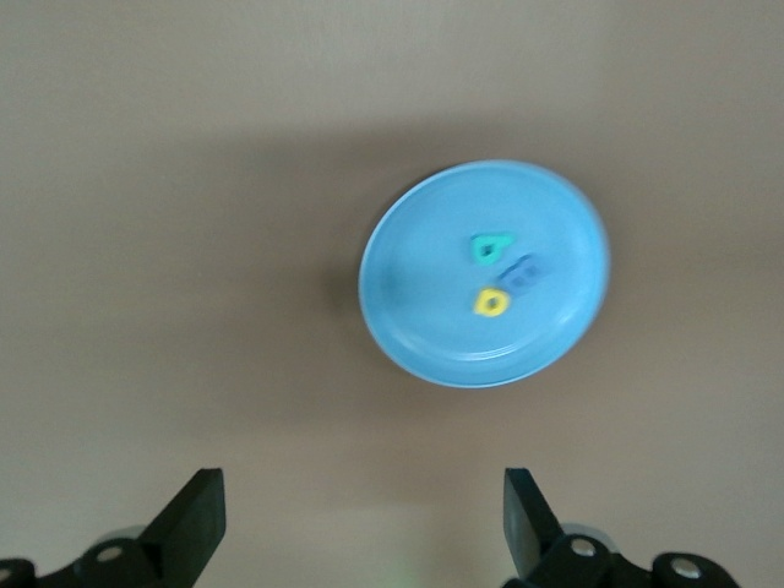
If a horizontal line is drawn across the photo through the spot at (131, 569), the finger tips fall above it.
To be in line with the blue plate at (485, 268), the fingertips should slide 3.3 inches to the right.
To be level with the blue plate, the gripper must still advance 9.2 inches.
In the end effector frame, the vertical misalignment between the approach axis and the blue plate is 2.6 inches up.
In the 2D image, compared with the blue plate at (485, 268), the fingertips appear lower.
